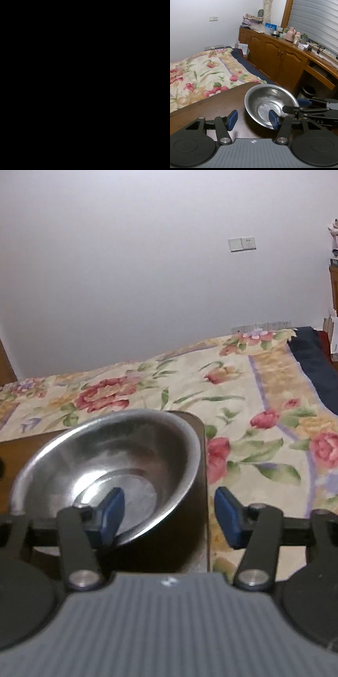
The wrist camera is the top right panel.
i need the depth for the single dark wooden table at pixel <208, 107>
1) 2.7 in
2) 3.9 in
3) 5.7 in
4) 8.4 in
4) 8.4 in
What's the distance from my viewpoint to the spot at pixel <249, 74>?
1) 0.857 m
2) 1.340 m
1) 0.857 m
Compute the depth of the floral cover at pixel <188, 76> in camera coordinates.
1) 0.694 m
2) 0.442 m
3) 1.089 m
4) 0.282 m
1) 0.694 m
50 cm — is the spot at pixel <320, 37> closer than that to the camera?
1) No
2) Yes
1) No
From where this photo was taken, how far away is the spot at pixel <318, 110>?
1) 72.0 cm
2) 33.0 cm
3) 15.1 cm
3) 15.1 cm
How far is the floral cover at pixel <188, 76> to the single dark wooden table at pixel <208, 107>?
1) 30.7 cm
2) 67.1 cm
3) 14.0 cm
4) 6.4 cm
2) 67.1 cm
